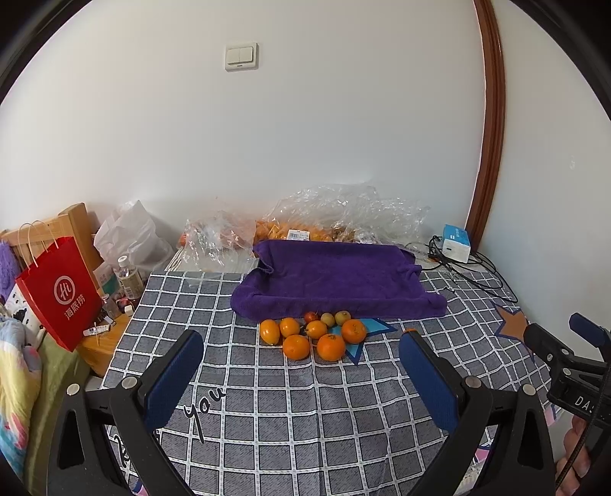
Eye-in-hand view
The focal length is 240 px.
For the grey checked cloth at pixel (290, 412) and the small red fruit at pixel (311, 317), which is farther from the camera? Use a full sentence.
Of the grey checked cloth at pixel (290, 412) and the small red fruit at pixel (311, 317), the more remote from the camera is the small red fruit.
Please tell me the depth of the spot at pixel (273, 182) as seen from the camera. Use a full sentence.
The camera is separated from the spot at pixel (273, 182) by 63.6 cm.
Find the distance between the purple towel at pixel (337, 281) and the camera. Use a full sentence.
In camera coordinates, the purple towel at pixel (337, 281) has a depth of 48.6 cm.
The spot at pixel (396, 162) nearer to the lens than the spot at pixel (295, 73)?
No
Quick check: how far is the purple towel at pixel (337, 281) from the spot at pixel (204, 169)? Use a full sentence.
The distance from the purple towel at pixel (337, 281) to the spot at pixel (204, 169) is 48.7 cm.
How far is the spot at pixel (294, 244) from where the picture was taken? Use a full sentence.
The depth of the spot at pixel (294, 244) is 55.3 cm.
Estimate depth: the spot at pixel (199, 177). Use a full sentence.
The distance from the camera to the spot at pixel (199, 177) is 61.2 cm.
